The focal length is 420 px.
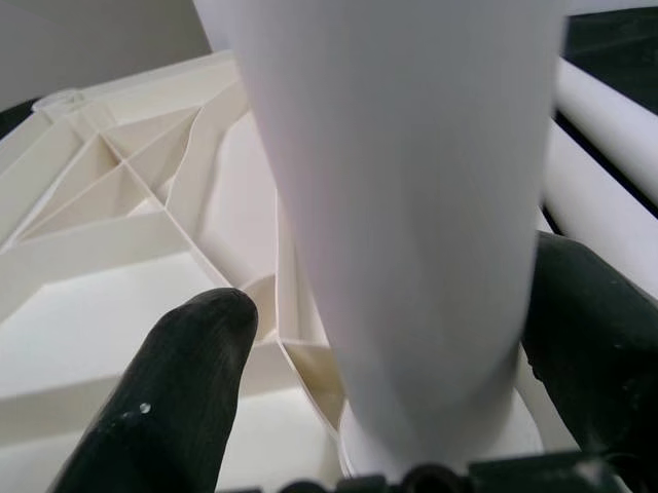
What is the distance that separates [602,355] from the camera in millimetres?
61

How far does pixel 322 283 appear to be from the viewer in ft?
0.21

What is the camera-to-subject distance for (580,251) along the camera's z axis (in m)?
0.07

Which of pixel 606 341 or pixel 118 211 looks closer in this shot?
pixel 606 341

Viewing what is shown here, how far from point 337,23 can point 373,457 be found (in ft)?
0.27

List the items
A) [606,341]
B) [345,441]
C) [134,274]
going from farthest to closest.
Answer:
[134,274] > [345,441] > [606,341]

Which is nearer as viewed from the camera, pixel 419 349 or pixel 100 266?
pixel 419 349

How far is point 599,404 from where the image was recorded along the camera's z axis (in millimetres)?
62

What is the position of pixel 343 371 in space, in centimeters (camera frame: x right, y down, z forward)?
(0.3, 2.5, 8.1)

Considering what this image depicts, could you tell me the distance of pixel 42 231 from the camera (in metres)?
0.24

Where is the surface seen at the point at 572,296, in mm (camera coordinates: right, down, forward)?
(39, 9, 67)

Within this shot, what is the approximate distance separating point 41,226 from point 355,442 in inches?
9.27

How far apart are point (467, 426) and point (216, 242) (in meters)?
0.18

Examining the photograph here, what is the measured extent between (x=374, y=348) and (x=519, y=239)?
0.03m

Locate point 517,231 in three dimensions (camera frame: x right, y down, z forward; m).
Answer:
(0.027, -0.001, 0.060)

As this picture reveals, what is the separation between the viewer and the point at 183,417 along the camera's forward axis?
0.06 m

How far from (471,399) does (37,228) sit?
0.26m

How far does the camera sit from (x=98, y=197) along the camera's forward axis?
26.5 centimetres

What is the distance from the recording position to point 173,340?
0.07 m

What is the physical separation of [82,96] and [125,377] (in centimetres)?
42.8

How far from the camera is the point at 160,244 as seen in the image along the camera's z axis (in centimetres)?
22.7

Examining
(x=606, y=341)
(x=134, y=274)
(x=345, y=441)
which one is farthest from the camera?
(x=134, y=274)

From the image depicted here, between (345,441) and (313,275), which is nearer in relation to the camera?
(313,275)
